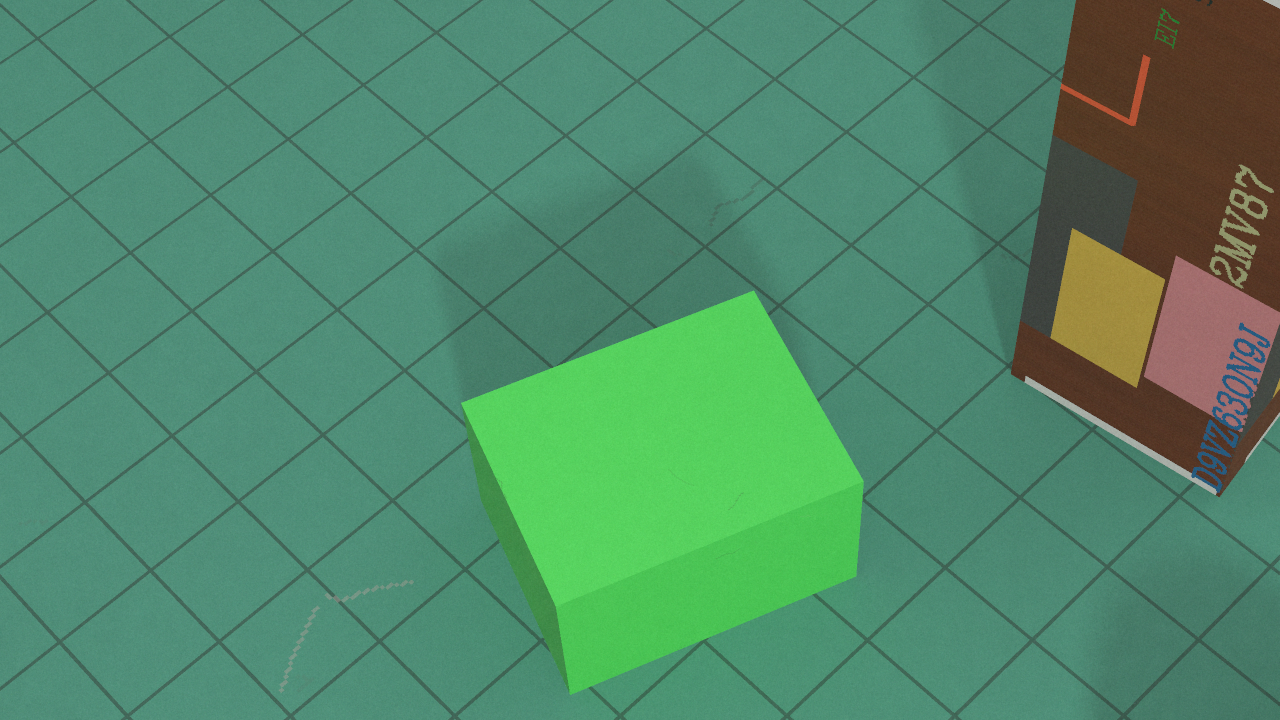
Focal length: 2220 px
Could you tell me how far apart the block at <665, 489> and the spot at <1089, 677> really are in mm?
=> around 65 mm
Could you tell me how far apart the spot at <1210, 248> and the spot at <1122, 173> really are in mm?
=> around 15 mm
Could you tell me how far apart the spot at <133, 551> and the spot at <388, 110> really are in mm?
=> around 88 mm
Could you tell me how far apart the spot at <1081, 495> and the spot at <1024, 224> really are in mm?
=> around 49 mm
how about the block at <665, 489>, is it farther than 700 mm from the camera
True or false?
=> false
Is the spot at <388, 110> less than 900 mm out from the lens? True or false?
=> true
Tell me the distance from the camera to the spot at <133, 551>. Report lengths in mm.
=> around 321 mm
